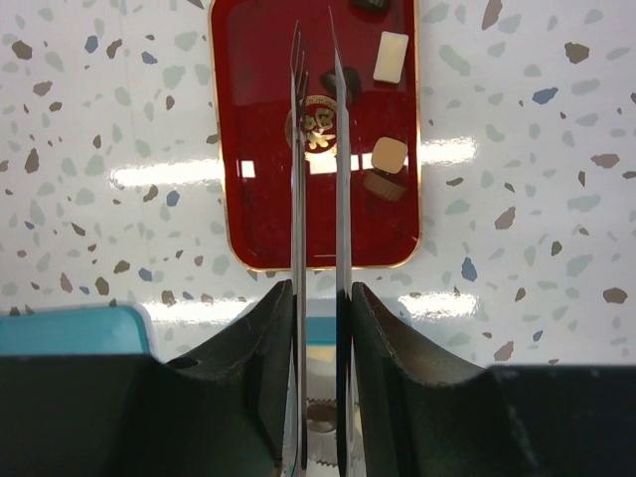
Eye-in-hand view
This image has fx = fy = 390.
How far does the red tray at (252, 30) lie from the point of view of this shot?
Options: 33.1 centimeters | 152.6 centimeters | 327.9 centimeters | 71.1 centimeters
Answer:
33.1 centimeters
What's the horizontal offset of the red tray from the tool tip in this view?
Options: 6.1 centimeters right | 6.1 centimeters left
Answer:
6.1 centimeters left
